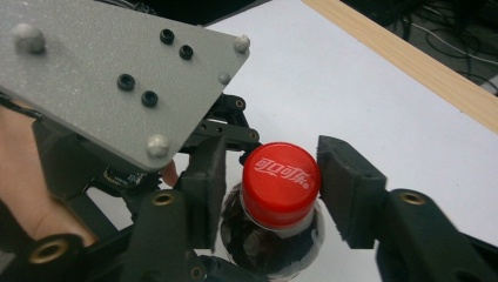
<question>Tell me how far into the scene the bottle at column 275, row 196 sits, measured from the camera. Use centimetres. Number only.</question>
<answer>9.7</answer>
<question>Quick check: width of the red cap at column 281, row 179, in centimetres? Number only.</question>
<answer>3.0</answer>
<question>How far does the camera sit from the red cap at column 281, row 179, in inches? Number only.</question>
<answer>3.7</answer>
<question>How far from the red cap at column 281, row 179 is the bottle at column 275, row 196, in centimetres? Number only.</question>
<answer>0.8</answer>
